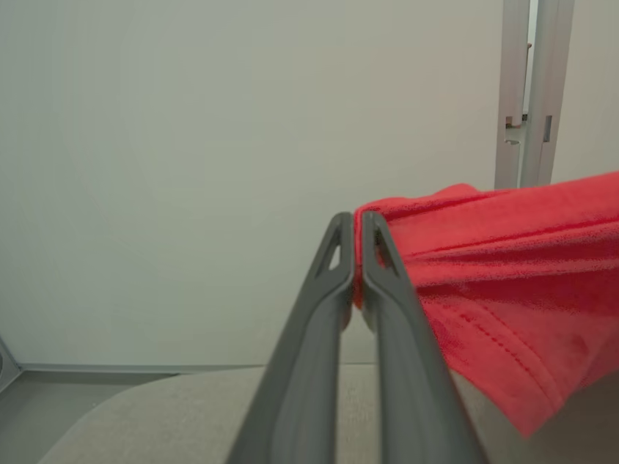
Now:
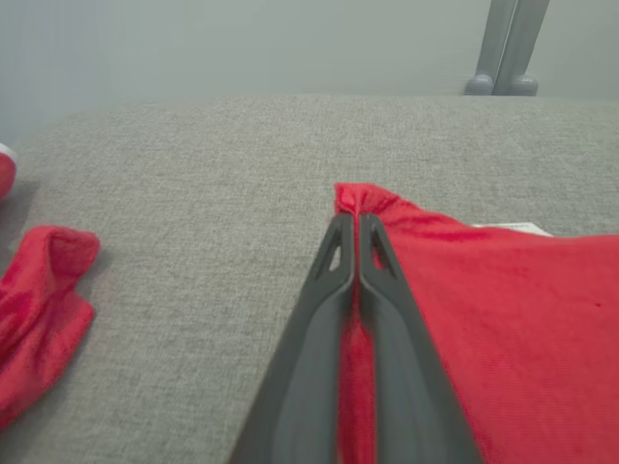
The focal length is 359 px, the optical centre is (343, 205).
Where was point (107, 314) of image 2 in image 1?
out of view
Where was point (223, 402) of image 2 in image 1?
out of view
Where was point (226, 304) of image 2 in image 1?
out of view
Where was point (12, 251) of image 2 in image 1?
out of view
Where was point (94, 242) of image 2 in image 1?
out of view
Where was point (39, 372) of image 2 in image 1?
out of view
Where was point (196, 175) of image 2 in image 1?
out of view
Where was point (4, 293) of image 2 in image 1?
out of view
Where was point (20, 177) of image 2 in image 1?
out of view
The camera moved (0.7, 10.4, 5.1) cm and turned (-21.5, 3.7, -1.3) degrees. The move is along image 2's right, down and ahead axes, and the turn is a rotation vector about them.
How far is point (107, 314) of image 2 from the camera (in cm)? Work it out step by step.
Match in image 1: out of view, so can't triangulate
Estimated depth ≈ 12.9 cm
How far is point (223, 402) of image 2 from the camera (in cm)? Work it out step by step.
Match in image 1: out of view, so can't triangulate
Estimated depth ≈ 10.6 cm
